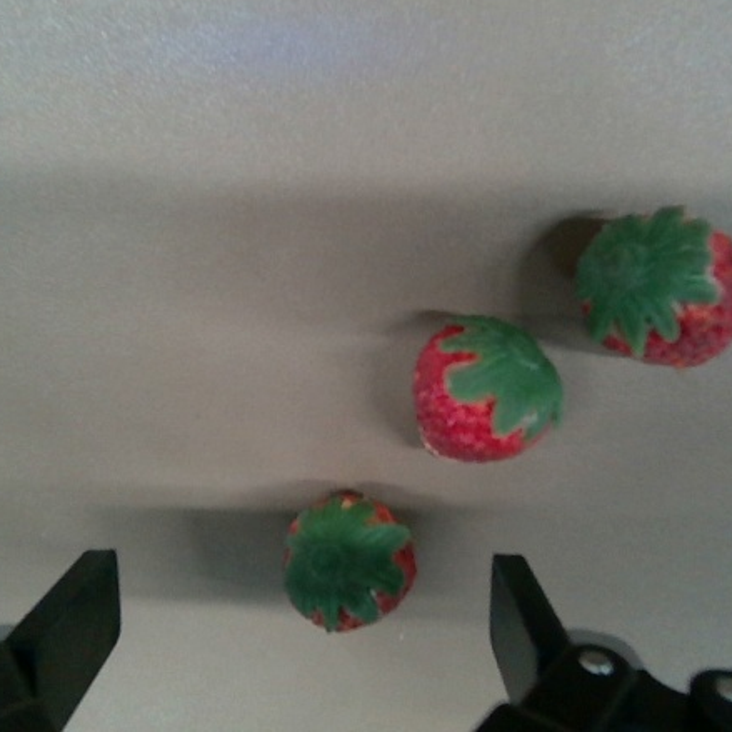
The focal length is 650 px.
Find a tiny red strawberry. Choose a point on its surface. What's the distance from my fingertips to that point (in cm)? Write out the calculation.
Where the fingertips would meet: pixel (311, 569), depth ≈ 16.4 cm
Tiny red strawberry: pixel (347, 552), depth ≈ 14.3 cm
Ahead = object depth - fingertip depth = 14.3 - 16.4 = -2.1 cm
Right of the fingertips ≈ 0.9 cm
Down from the fingertips ≈ -1.1 cm
Straight-line distance = √(ahead² + right² + down²) = √((-2.1)² + 0.9² + (-1.1)²) = 2.5 cm
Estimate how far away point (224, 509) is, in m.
0.165
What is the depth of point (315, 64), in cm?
13.3
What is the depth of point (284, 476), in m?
0.162
